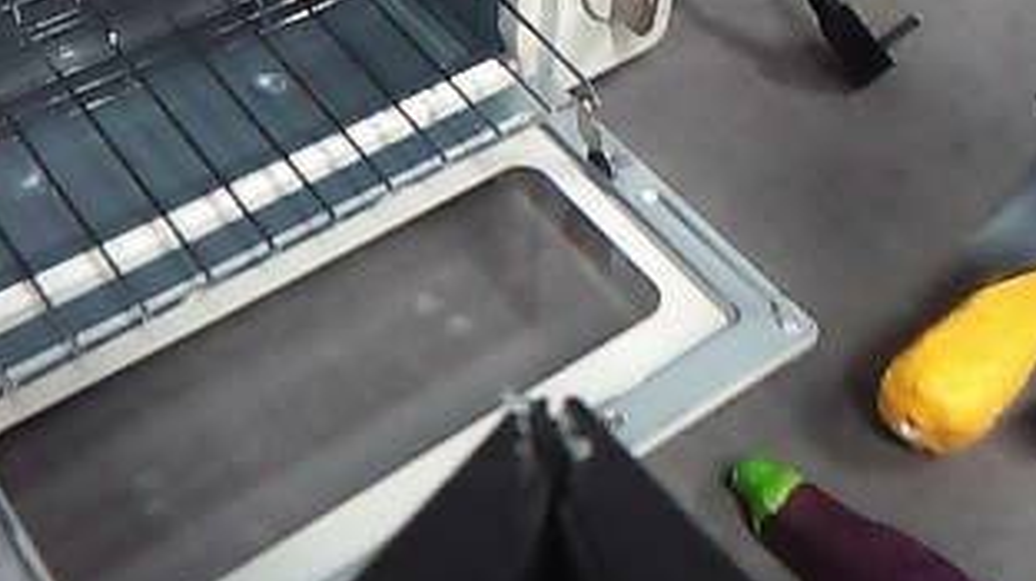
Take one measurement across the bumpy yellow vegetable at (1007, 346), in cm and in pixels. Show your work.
True size ≈ 3.2 cm
Edges: (965, 304), (1030, 369)
Size in pixels = sqrt((1030 - 965)^2 + (369 - 304)^2) = 92 px
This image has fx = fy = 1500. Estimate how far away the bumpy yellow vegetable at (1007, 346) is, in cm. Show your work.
Depth = focal length * true size / size in pixels = 1500 * 3.2 / 92 = 52.2 cm
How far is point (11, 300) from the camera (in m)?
0.510
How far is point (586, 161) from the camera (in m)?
0.577
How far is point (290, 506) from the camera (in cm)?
51.9
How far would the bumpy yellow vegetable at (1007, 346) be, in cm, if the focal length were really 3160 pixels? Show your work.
Depth = focal length * true size / size in pixels = 3160 * 3.2 / 92 = 109.9 cm
